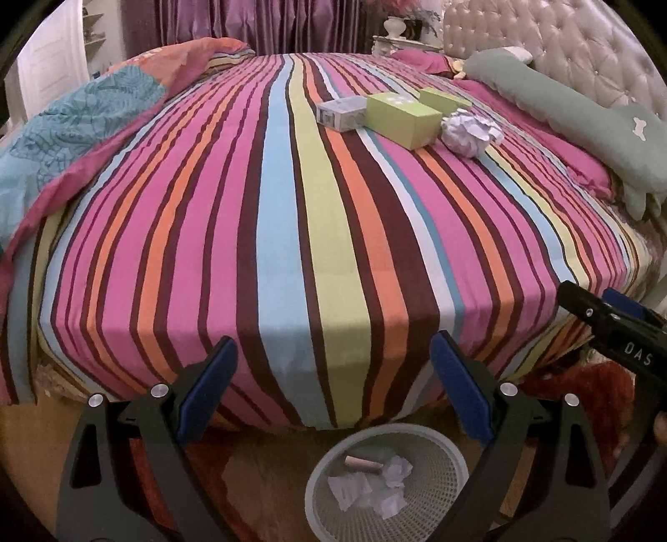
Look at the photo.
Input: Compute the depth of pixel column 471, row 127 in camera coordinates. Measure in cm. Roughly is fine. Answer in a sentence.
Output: The distance from the camera to pixel column 471, row 127 comes out to 23 cm.
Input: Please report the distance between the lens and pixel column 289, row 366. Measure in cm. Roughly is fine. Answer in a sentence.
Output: In camera coordinates, pixel column 289, row 366 has a depth of 16 cm.
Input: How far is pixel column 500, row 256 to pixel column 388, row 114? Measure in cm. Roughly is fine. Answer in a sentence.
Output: Between pixel column 500, row 256 and pixel column 388, row 114, the distance is 21 cm.
